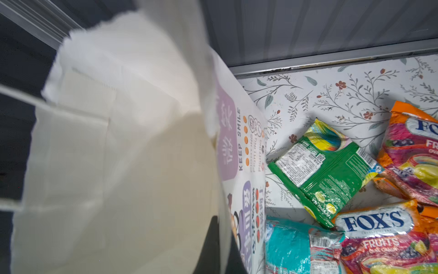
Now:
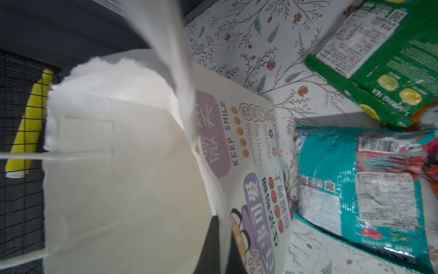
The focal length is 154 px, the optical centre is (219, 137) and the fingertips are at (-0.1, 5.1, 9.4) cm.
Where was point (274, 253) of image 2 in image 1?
out of view
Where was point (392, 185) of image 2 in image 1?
[328, 270]
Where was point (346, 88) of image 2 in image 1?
[296, 193]
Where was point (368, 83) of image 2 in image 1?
[309, 194]
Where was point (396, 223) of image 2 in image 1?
out of view
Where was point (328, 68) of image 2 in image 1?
[284, 175]
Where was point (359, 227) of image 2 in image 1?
out of view
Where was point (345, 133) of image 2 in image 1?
[298, 228]
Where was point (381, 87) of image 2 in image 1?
[316, 199]
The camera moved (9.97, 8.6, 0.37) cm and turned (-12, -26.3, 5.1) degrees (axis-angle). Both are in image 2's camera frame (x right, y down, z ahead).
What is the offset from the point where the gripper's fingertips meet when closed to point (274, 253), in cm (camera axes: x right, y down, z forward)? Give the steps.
Match in image 1: out of view, so can't triangulate
Depth by eye ≈ 16.3 cm
Right of the camera ≈ 5.9 cm
Down from the camera ≈ 11.6 cm
Offset = (right, down, depth) - fingertips = (5.9, 11.6, 16.3) - (-0.1, 5.1, 9.4) = (6.0, 6.5, 6.9) cm
Between the fingers? no
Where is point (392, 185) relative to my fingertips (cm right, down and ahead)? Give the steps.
Match in image 1: (328, 270)
Lens distortion: small
Corrected for the turn = (328, 270) rotated by (12, 26.3, -5.1) degrees = (473, 265)
Shift in x = 473 - 392 = 81 px
Pixels from centre = 473 - 219 = 254 px
Depth = (focal length × move right - pixels from centre × move ahead) / shift = (154 × 9.97 - 254 × 0.37) / 81 = (1535.38 - 93.98) / 81 = 1441.4 / 81 = 17.8 cm
Right of the camera ≈ 20.2 cm
Down from the camera ≈ 5.3 cm
Offset = (right, down, depth) - fingertips = (20.2, 5.3, 17.8) - (-0.1, 5.1, 9.4) = (20.3, 0.2, 8.4) cm
Between the fingers? no
